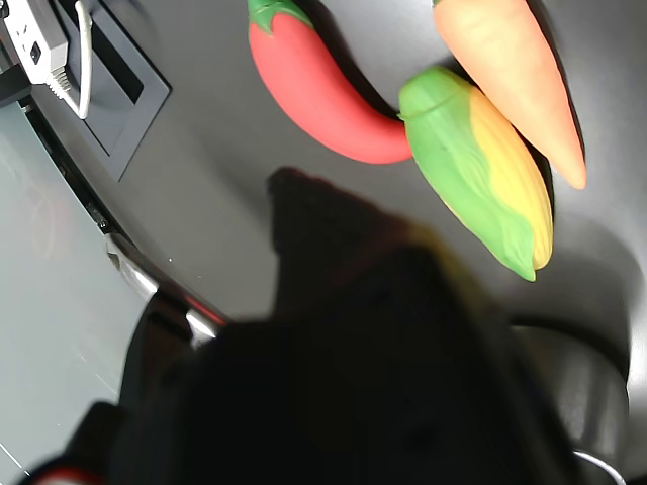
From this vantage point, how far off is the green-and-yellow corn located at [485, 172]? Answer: 7 inches
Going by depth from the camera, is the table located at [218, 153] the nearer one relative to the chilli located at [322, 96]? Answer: no
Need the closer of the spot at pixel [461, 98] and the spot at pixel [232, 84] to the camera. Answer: the spot at pixel [461, 98]
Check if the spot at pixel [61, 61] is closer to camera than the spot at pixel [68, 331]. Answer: yes
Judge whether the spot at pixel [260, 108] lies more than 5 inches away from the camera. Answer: yes
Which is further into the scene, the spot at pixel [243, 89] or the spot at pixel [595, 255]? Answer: the spot at pixel [243, 89]
